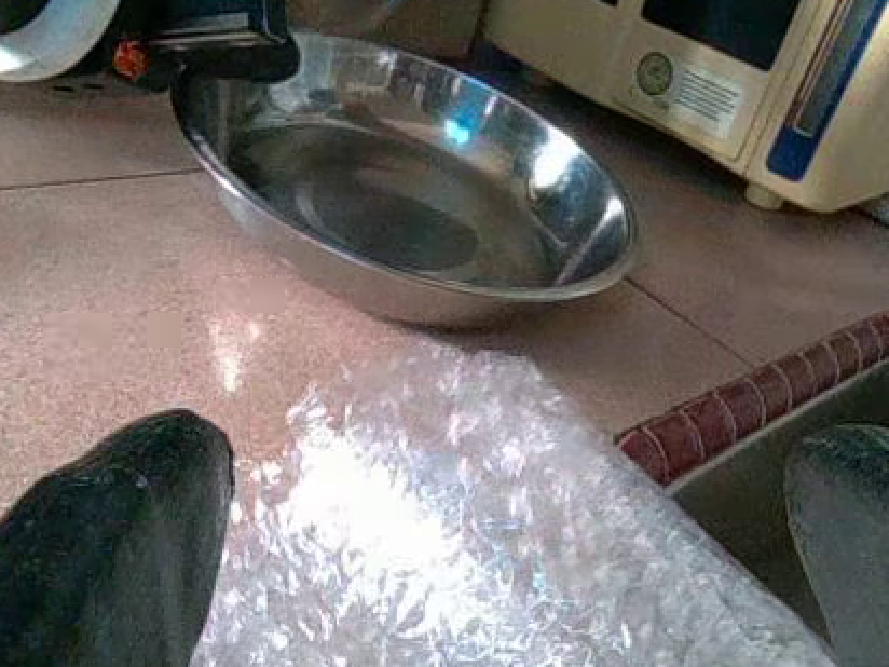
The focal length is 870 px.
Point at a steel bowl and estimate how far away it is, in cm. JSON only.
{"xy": [411, 188], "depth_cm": 33.7}
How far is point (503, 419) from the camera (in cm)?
17.2
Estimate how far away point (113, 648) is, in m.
0.067
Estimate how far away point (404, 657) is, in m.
0.133
